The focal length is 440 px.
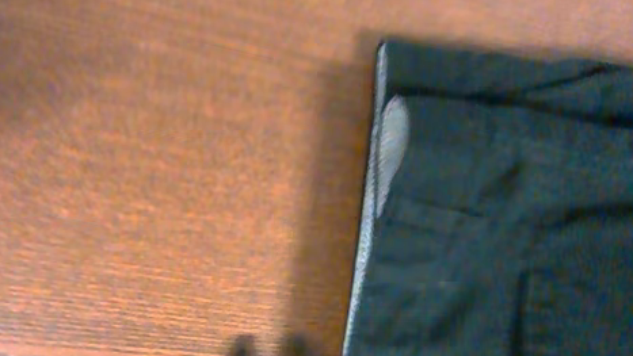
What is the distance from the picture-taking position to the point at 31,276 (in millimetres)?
189

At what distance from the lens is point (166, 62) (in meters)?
0.219

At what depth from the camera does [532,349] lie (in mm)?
239

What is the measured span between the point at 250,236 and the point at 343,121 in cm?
7.8

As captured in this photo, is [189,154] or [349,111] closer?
[189,154]

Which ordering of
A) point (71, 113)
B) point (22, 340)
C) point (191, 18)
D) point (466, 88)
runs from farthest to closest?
point (466, 88) > point (191, 18) > point (71, 113) > point (22, 340)

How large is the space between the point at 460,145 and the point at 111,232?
0.180 m

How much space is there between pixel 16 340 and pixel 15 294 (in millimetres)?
21

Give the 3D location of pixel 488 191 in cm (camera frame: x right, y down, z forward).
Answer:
(9.1, 0.8, 24.3)

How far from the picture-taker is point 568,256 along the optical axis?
25.4 centimetres

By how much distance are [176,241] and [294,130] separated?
82 millimetres

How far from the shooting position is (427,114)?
0.235m

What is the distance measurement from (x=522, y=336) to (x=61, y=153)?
9.97 inches

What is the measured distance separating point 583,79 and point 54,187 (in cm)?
29.1

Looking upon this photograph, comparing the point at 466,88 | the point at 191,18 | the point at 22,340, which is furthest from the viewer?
the point at 466,88

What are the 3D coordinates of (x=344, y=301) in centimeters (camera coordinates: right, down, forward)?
(1.4, 6.2, 22.1)

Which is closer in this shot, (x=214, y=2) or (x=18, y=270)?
(x=18, y=270)

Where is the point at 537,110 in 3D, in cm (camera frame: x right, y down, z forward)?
(12.2, -3.7, 25.8)

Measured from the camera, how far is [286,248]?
0.218 meters

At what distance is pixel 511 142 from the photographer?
24.5 cm

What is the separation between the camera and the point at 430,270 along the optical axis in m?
0.231

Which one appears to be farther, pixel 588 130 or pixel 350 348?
pixel 588 130

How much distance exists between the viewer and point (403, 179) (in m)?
0.229
